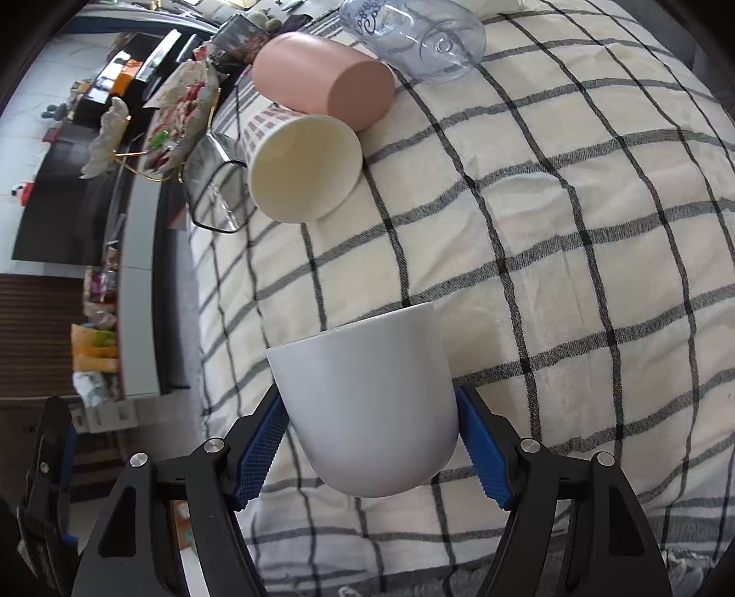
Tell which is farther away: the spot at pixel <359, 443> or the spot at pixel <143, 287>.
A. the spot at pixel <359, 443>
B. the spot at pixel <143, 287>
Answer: B
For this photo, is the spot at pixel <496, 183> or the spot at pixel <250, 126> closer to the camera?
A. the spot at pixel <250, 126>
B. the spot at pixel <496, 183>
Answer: B
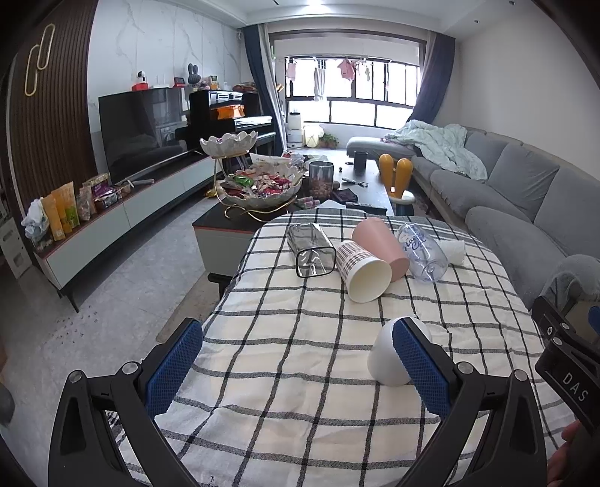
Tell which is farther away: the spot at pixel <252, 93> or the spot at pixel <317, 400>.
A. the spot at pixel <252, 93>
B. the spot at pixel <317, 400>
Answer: A
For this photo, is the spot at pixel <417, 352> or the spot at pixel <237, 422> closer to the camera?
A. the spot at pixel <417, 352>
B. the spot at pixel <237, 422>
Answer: A
